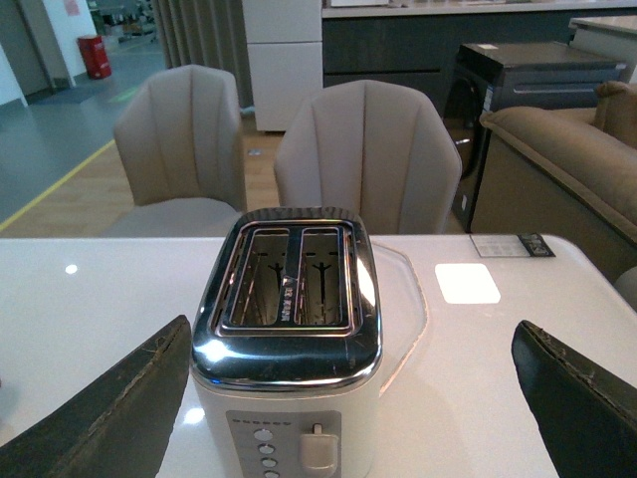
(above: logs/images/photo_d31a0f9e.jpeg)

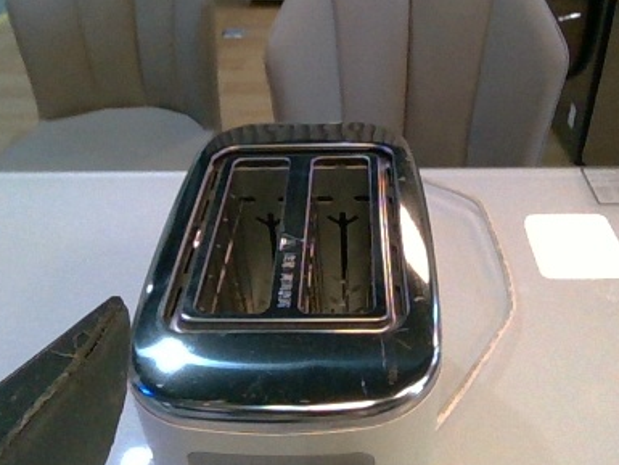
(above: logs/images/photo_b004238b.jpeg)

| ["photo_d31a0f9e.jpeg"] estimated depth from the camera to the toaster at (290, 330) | 30.3 cm |
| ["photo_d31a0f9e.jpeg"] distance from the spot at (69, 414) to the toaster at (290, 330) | 24.1 cm |
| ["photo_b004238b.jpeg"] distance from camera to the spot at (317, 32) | 103.6 cm |
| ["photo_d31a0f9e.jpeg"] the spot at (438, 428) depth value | 43.8 cm |
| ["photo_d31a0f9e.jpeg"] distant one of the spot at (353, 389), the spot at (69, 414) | the spot at (353, 389) |
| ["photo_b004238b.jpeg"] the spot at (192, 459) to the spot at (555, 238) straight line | 46.8 cm |
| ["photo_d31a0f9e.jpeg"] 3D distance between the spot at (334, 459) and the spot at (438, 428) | 20.2 cm |
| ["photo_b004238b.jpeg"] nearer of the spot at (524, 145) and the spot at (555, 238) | the spot at (555, 238) |
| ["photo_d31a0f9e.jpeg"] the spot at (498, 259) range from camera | 69.4 cm |
